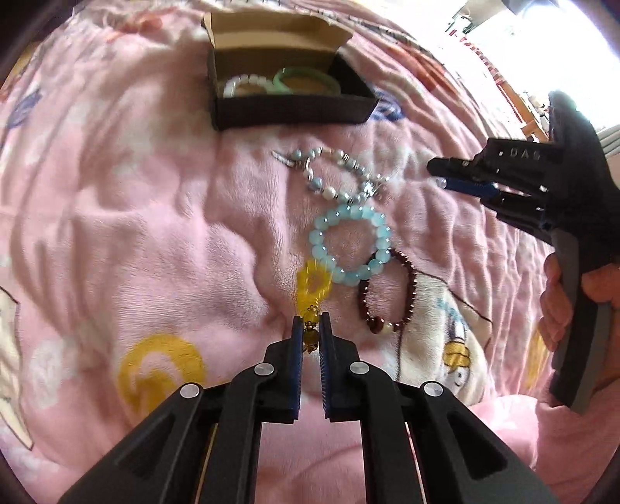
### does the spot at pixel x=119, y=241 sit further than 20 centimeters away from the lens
Nope.

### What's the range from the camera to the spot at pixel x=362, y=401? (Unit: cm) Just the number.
6.6

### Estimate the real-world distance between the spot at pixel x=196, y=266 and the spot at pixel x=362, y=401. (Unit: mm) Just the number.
122

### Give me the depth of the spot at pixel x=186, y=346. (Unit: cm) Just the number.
12.2

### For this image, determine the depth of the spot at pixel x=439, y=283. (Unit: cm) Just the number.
20.2

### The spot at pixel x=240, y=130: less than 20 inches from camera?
Yep.

